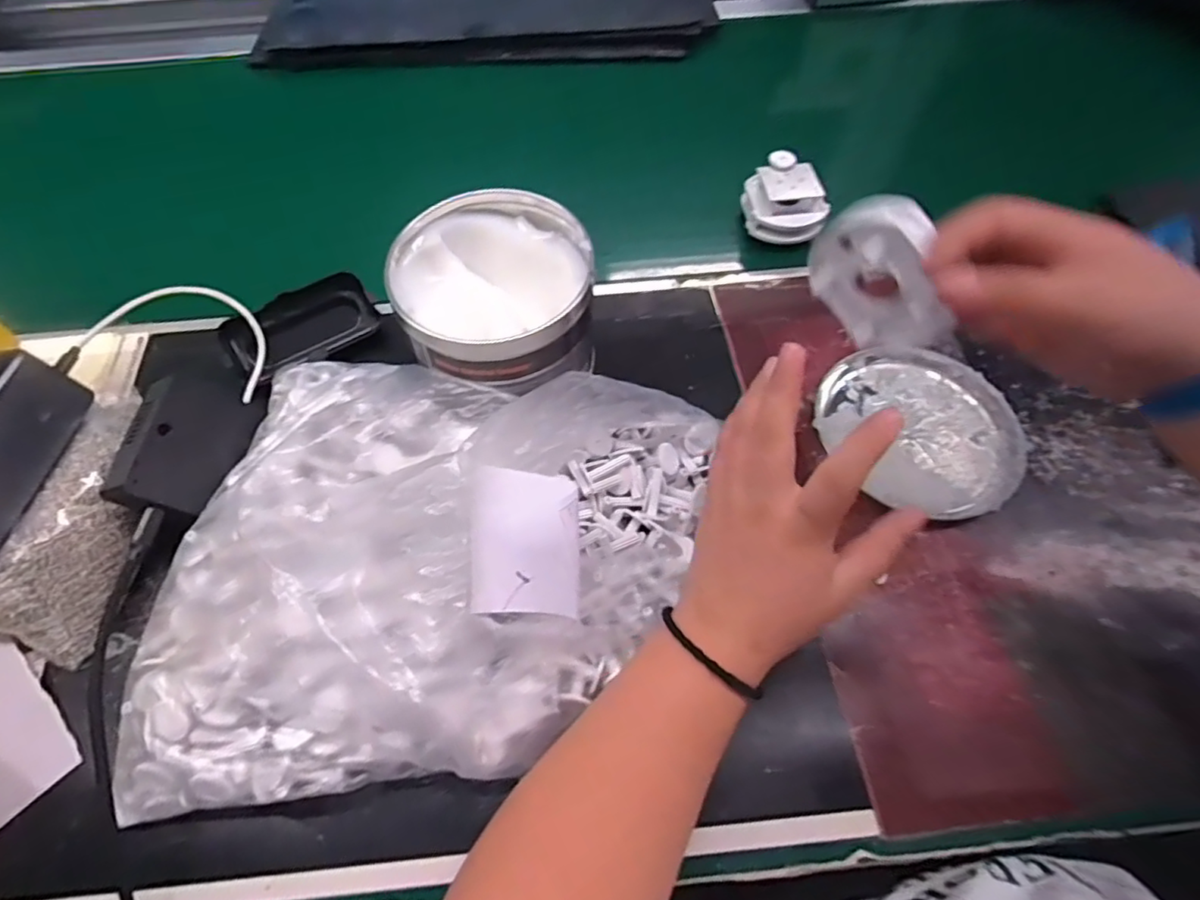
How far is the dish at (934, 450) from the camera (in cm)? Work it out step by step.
Endpoints: (817, 435), (1025, 435)
True span ~ 14.1 cm
Apparent span = 1025 - 817 = 208 px
Focal length ~ 600 px
Distance from the camera = focal length * true span / apparent span = 600 * 14.1 / 208 = 40.7 cm
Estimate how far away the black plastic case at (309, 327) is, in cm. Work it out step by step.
Endpoints: (229, 357), (364, 290)
True span ~ 11.4 cm
Apparent span = sqrt((364 - 229)**2 + (357 - 290)**2) = 151 px
Distance from the camera = focal length * true span / apparent span = 600 * 11.4 / 151 = 45.3 cm
